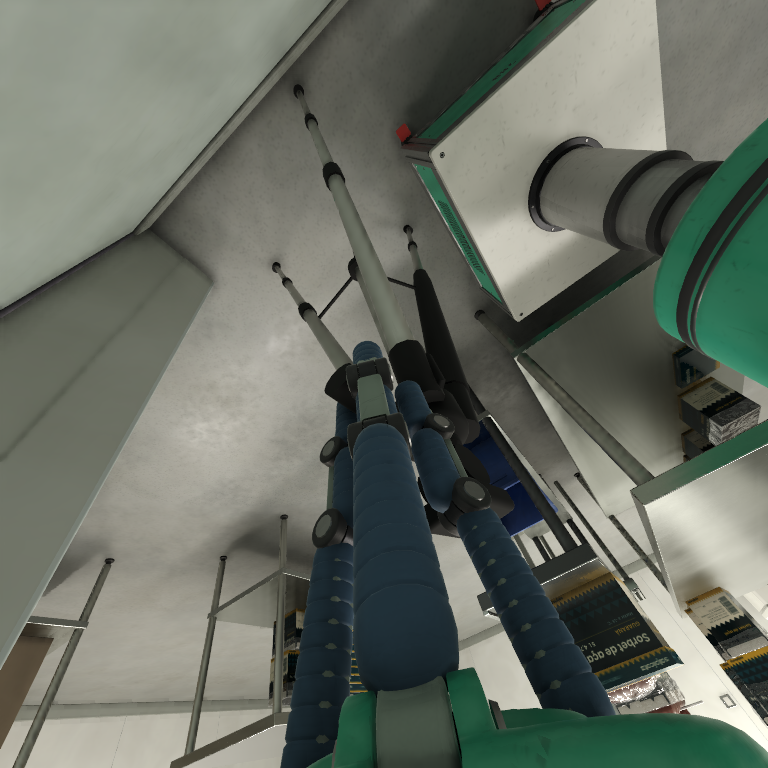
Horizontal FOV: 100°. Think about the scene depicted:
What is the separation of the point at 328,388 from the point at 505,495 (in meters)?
0.119

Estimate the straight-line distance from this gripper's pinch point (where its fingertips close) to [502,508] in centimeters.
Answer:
9.5

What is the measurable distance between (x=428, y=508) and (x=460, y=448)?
4.4 centimetres

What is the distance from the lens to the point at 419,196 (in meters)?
1.019

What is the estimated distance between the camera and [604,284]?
1.371 meters

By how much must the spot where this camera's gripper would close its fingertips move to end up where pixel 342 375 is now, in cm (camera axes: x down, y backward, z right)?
(-1.1, 1.5, -1.7)

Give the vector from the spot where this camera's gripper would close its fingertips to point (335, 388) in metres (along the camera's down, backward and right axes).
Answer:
(-0.004, 0.019, -0.020)

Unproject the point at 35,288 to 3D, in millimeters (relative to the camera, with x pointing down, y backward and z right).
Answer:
(-157, -528, -571)

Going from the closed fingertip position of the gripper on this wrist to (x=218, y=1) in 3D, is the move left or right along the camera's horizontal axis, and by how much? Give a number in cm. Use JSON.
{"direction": "left", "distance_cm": 15.2}

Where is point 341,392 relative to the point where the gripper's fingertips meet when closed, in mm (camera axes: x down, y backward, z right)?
(-2, 20, -17)

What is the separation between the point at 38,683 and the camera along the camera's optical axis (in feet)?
8.486

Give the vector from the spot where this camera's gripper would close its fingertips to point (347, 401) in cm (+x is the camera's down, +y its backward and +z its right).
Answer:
(0.2, 1.6, -1.4)

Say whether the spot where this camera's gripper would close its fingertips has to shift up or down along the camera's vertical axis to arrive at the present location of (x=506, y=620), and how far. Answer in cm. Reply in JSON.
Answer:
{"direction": "down", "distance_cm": 6.1}

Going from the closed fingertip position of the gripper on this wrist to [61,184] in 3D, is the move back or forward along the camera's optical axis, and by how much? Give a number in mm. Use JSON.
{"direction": "forward", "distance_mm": 151}

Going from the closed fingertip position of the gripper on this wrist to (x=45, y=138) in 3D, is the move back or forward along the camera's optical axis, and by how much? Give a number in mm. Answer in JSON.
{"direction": "forward", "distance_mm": 72}

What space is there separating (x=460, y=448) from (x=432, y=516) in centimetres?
4.8

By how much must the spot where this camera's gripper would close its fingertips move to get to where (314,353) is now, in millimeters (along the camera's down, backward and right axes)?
(-128, -1107, -273)

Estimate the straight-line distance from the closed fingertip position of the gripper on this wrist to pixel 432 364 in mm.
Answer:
71

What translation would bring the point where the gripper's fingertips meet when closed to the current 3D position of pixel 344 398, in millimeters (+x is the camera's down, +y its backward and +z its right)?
(1, 17, -16)

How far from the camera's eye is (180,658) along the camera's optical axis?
9.445 feet
